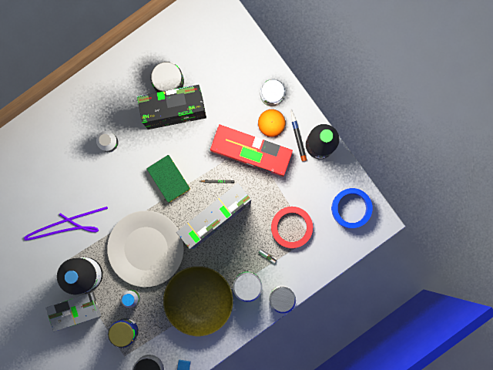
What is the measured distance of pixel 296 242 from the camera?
3.616 m

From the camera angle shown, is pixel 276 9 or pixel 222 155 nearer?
pixel 222 155

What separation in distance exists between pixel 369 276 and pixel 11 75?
1310mm

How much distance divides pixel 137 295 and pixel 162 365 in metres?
0.192

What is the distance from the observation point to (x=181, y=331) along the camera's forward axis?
3585 mm

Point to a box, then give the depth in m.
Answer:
(73, 311), 3.556 m

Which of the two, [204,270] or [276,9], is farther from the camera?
[276,9]

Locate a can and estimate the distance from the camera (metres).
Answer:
(282,299), 3.513 metres

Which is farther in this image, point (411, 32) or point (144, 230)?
point (411, 32)

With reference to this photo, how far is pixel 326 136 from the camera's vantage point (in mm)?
3350

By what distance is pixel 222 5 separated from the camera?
366.6cm

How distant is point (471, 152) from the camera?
4500mm

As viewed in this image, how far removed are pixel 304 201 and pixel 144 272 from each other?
452 millimetres

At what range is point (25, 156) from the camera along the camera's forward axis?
3650 mm

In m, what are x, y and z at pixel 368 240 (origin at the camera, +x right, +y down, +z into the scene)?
(0.315, 0.142, 3.641)

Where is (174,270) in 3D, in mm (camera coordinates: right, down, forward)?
(-185, 218, 3618)

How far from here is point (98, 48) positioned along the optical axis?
11.673 ft

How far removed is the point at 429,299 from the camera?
13.576ft

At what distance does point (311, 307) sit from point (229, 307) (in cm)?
92.0
